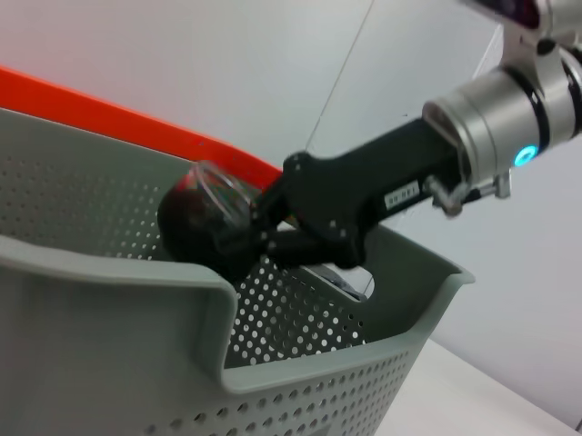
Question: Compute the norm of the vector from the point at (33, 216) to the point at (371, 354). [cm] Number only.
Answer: 25.7

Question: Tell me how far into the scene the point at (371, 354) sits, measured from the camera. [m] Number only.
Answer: 0.251

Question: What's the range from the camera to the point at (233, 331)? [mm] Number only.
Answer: 481

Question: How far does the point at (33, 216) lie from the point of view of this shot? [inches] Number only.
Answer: 15.0

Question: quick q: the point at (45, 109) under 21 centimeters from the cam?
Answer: no

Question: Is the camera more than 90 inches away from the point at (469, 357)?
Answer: no

